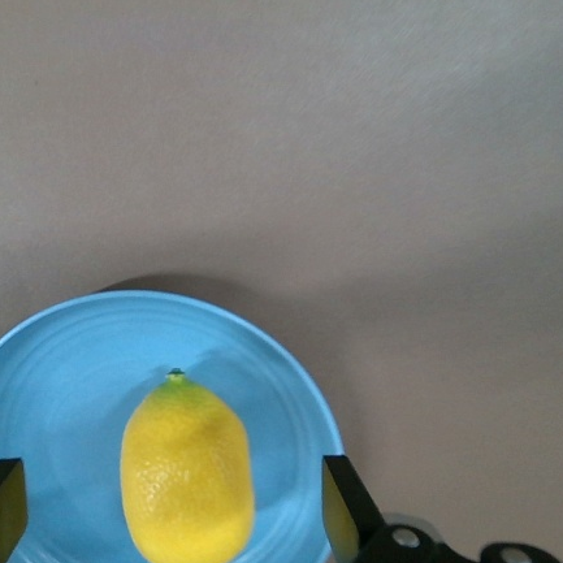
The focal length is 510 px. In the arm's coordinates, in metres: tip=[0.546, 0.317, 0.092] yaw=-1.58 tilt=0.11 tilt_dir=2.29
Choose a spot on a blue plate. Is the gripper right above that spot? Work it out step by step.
Blue plate: at (50, 395)
Spot straight below the gripper: (192, 392)
Offset right in the image ≈ -0.074 m
Offset up in the image ≈ -0.013 m
Image right, in the arm's axes = (cos(yaw), sin(yaw)) = (cos(-1.58), sin(-1.58)) = (-0.009, -1.000)
Image up, in the arm's axes = (-sin(yaw), cos(yaw)) = (1.000, -0.009)
Move = offset right × image right + offset up × image up = -0.074 × (-0.009, -1.000) + (-0.013) × (1.000, -0.009) = (-0.012, 0.074) m
Target = tip + move = (0.546, 0.317) + (-0.012, 0.074) = (0.534, 0.391) m
Length of the move = √((-0.012)² + 0.074²) = 0.075 m
Lined up (within 0.02 m)? 0.075 ≥ 0.02, so no
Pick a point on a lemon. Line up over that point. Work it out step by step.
Lemon: at (186, 486)
Spot straight below the gripper: (192, 392)
Offset right in the image ≈ -0.001 m
Offset up in the image ≈ -0.029 m
Image right, in the arm's axes = (cos(yaw), sin(yaw)) = (cos(-1.58), sin(-1.58)) = (-0.009, -1.000)
Image up, in the arm's axes = (-sin(yaw), cos(yaw)) = (1.000, -0.009)
Move = offset right × image right + offset up × image up = -0.001 × (-0.009, -1.000) + (-0.029) × (1.000, -0.009) = (-0.029, 0.001) m
Target = tip + move = (0.546, 0.317) + (-0.029, 0.001) = (0.517, 0.318) m
Length of the move = √((-0.029)² + 0.001²) = 0.029 m
Lined up to begin with (within 0.02 m)? 0.029 ≥ 0.02, so no
